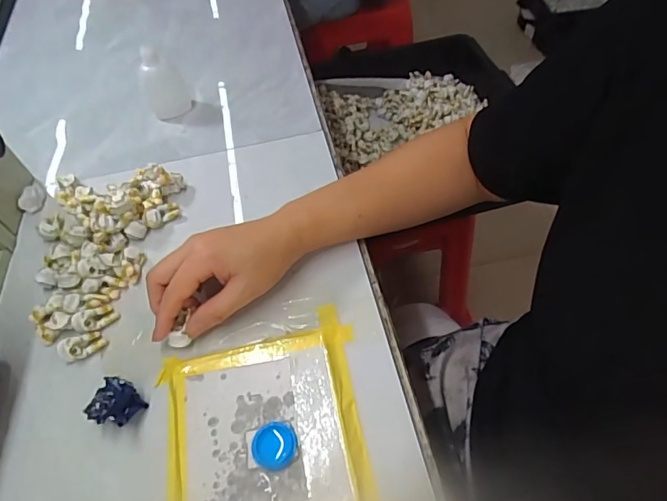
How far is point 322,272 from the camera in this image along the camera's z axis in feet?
1.309

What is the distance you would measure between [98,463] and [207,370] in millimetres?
92

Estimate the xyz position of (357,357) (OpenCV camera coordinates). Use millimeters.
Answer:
(19, 81, 349)

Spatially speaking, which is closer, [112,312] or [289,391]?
[289,391]

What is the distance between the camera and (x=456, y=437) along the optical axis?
0.448 metres

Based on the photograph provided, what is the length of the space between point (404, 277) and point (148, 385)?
3.328 feet

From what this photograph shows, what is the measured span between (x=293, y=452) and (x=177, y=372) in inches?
4.30

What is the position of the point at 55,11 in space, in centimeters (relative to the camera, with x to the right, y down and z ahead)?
(-43.1, -37.2, 71.3)

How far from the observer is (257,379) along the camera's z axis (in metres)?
0.347

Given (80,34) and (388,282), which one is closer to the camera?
(80,34)

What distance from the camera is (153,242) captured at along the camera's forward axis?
42.9 cm

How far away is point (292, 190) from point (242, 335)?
0.170m

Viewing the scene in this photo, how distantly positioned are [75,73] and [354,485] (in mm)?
616

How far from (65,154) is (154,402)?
1.061ft

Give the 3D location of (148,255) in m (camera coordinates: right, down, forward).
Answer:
(-0.168, 0.004, 0.421)

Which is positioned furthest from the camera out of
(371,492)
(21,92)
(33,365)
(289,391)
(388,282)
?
(388,282)

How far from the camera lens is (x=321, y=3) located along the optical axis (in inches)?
44.19

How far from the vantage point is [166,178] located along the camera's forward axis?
1.454 ft

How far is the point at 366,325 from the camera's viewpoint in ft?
1.204

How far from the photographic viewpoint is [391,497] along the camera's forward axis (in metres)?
0.298

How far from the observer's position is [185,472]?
1.037 ft

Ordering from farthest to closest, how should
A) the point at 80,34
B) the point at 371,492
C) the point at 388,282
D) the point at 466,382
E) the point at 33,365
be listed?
the point at 388,282 → the point at 80,34 → the point at 466,382 → the point at 33,365 → the point at 371,492

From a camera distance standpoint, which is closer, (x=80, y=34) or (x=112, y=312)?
(x=112, y=312)
